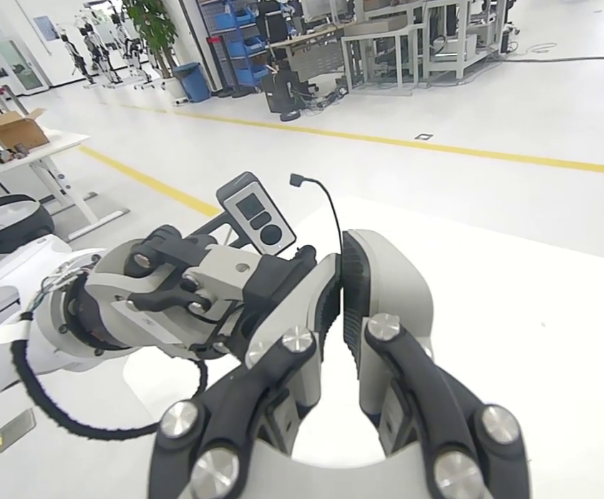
the spot at pixel <454, 154> camera depth:
225 cm
the spot at pixel <470, 282> observed depth:
50 cm
the spot at pixel <506, 321> camera depth:
43 cm
depth at the spot at pixel <446, 191>:
192 cm
the spot at pixel <506, 321> distance from the spot at pixel <470, 282>:
9 cm
the spot at pixel <121, 134> distance from viewpoint:
483 cm
farther of the spot at pixel <396, 351> and the spot at pixel <84, 228>:
the spot at pixel <84, 228>
